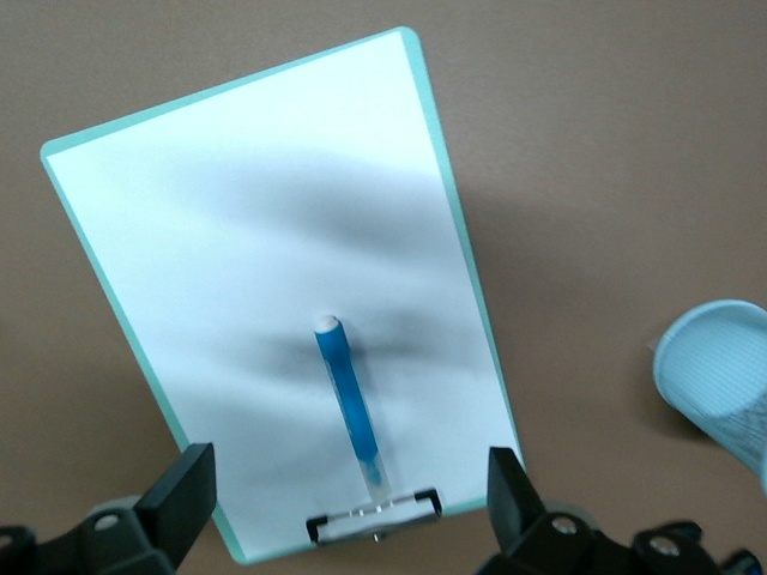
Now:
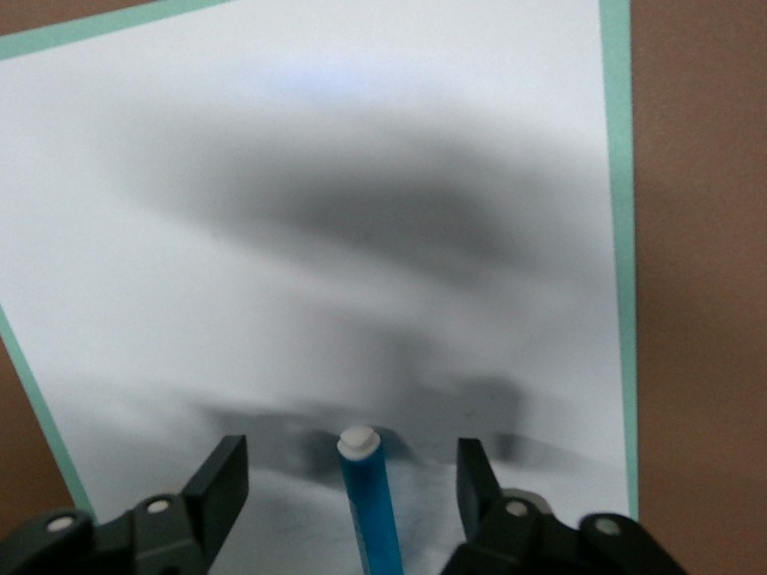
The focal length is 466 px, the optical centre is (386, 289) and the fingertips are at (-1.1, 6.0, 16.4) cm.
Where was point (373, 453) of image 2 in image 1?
[335, 328]
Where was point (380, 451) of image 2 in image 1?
[340, 328]
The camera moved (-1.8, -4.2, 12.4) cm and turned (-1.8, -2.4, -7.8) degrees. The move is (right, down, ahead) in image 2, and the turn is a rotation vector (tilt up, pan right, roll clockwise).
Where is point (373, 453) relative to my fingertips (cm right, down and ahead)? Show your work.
In image 1: (335, 328)
Lens distortion: small
Corrected for the turn = (335, 328) rotated by (1.8, 2.4, 7.8) degrees = (351, 307)
Shift in y = 307 - 453 = -146 px
Pixels from centre = 307 - 289 = 18 px
Depth = (focal length * move down - pixels from centre * move ahead) / shift = (466 * (-4.2) - 18 * 12.4) / (-146) = (-1957.2 - 223.2) / (-146) = -2180.4 / (-146) = 14.9 cm
Right of the camera = (x - centre x) * depth / focal length = (373 - 386) * 14.9 / 466 = -0.4 cm
Down from the camera = (y - centre y) * depth / focal length = (453 - 289) * 14.9 / 466 = 5.2 cm
From the fingertips = (right, down, depth) - fingertips = (-0.4, 5.2, 14.9) - (-1.1, 6.0, 16.4) = (0.7, -0.8, -1.5) cm
Between the fingers? yes
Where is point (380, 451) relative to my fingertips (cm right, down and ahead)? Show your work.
In image 1: (340, 328)
Lens distortion: small
Corrected for the turn = (340, 328) rotated by (1.8, 2.4, 7.8) degrees = (356, 308)
Shift in y = 308 - 451 = -143 px
Pixels from centre = 308 - 289 = 19 px
Depth = (focal length * move down - pixels from centre * move ahead) / shift = (466 * (-4.2) - 19 * 12.4) / (-143) = (-1957.2 - 235.6) / (-143) = -2192.8 / (-143) = 15.3 cm
Right of the camera = (x - centre x) * depth / focal length = (380 - 386) * 15.3 / 466 = -0.2 cm
Down from the camera = (y - centre y) * depth / focal length = (451 - 289) * 15.3 / 466 = 5.3 cm
From the fingertips = (right, down, depth) - fingertips = (-0.2, 5.3, 15.3) - (-1.1, 6.0, 16.4) = (0.9, -0.7, -1.1) cm
Between the fingers? yes
